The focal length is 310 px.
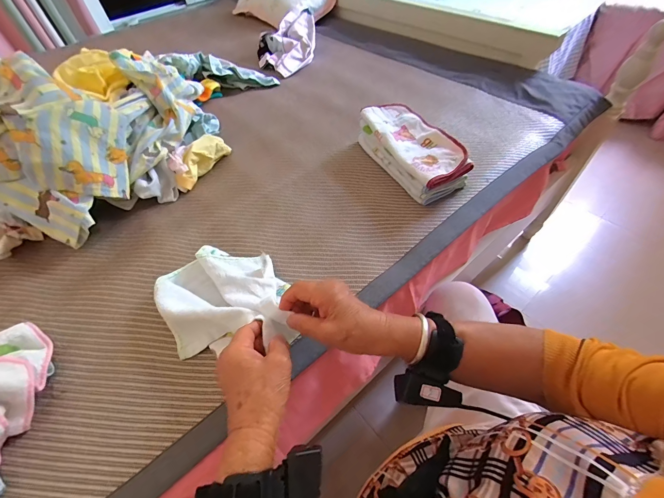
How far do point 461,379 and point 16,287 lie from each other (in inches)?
29.31

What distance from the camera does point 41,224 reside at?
1.833 feet

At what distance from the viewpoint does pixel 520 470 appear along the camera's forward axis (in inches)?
9.36

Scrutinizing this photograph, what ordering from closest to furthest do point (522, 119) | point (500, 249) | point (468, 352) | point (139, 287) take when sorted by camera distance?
1. point (468, 352)
2. point (139, 287)
3. point (522, 119)
4. point (500, 249)

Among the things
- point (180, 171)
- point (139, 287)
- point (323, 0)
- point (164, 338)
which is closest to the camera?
point (164, 338)

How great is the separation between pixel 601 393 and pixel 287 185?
58.0 cm

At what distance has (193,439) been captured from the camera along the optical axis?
40.0 centimetres

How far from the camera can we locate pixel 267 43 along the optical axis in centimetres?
104.5

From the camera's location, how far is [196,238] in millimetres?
596

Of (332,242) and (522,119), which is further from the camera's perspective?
(522,119)

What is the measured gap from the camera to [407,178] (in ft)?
1.988

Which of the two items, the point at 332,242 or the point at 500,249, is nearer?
the point at 332,242

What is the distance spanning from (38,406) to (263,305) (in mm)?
348

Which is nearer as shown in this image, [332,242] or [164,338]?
[164,338]

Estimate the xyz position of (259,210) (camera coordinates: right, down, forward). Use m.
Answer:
(-0.147, -0.078, 0.633)

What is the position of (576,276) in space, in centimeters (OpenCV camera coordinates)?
(122.4, 14.0, 156.4)

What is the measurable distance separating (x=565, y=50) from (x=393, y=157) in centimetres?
141.2

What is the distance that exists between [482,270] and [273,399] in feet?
4.552

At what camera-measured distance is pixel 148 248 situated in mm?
579

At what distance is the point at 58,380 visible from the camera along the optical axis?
1.483 ft

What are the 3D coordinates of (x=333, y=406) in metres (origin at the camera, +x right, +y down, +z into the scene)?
(0.002, 0.258, 0.513)

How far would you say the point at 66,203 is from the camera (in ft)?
1.796

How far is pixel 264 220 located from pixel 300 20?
0.837 m
